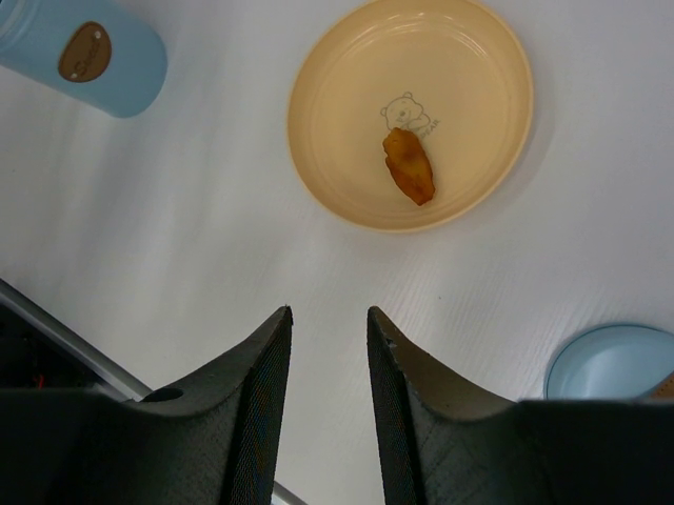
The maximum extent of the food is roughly 68 mm.
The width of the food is 30 mm.
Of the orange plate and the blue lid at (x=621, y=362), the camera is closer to the blue lid.
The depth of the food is 329 mm.
